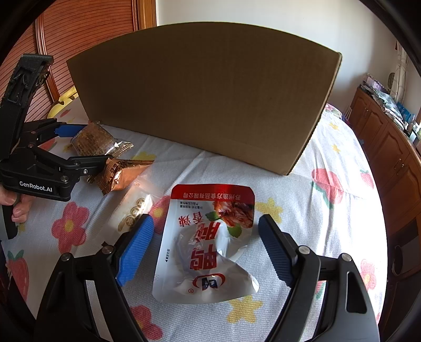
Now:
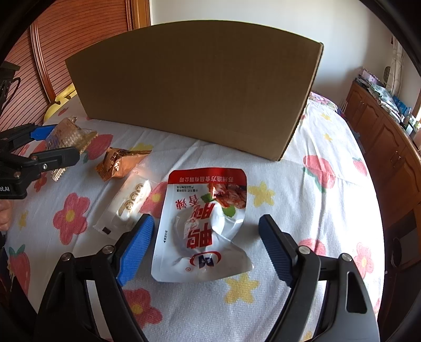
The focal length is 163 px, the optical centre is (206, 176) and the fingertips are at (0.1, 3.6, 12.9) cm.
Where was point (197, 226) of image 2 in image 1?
[201, 248]
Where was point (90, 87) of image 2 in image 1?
[92, 89]
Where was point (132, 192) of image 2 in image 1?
[132, 207]
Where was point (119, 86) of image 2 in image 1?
[122, 90]
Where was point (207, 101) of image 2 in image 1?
[216, 111]
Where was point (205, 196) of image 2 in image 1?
[210, 214]
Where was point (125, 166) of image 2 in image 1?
[125, 178]
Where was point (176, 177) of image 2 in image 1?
[179, 192]
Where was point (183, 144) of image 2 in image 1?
[188, 154]
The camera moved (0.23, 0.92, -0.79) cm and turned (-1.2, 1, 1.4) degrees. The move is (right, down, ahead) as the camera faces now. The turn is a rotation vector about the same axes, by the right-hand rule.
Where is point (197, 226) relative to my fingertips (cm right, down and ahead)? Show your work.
In image 1: (201, 248)
Lens distortion: too large to triangulate
Depth by eye ≈ 9.7 cm
Right of the camera ≈ -0.6 cm
Down from the camera ≈ 3.2 cm
Offset = (right, down, depth) - fingertips = (-0.6, 3.2, 9.7) - (0.1, 3.6, 12.9) = (-0.7, -0.4, -3.2) cm
Would the fingertips close on that exact spot? maybe
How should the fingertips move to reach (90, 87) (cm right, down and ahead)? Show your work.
In image 1: (92, 89)
Lens distortion: too large to triangulate
Depth by eye ≈ 15.0 cm
Right of the camera ≈ -15.5 cm
Down from the camera ≈ -11.8 cm
Offset = (right, down, depth) - fingertips = (-15.5, -11.8, 15.0) - (0.1, 3.6, 12.9) = (-15.6, -15.4, 2.1) cm
Would the fingertips close on that exact spot? no
